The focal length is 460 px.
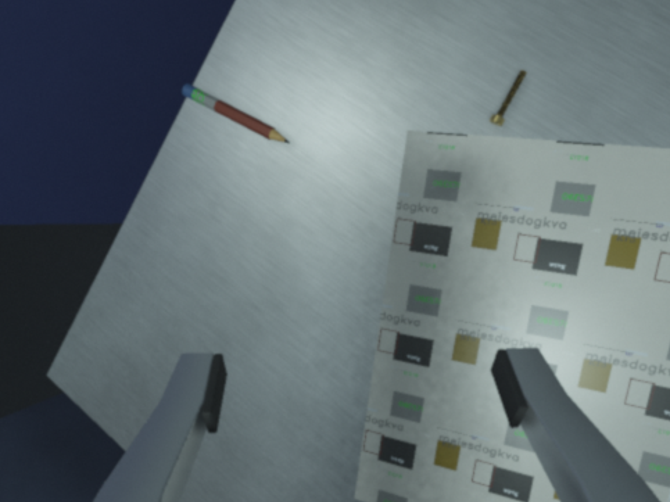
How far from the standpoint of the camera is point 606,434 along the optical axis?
0.315 metres

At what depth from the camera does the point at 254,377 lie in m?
0.395

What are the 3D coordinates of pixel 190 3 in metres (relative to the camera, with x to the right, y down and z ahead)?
(-0.221, -0.376, 0.725)

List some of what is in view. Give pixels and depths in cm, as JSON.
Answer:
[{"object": "bolt", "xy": [508, 100], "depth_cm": 31.6}, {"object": "pencil", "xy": [232, 113], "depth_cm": 37.4}]

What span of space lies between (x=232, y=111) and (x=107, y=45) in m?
0.395

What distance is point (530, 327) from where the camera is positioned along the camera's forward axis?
325 mm

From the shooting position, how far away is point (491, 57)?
0.324 metres

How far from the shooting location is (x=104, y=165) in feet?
2.534

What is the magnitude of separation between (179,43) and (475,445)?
72.2 centimetres

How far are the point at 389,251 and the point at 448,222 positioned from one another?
1.91 inches

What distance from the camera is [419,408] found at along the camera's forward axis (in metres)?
0.352

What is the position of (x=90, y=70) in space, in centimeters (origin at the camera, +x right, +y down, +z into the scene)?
(-33.7, -24.8, 64.7)

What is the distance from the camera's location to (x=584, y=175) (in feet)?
1.019

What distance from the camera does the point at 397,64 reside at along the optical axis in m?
0.343
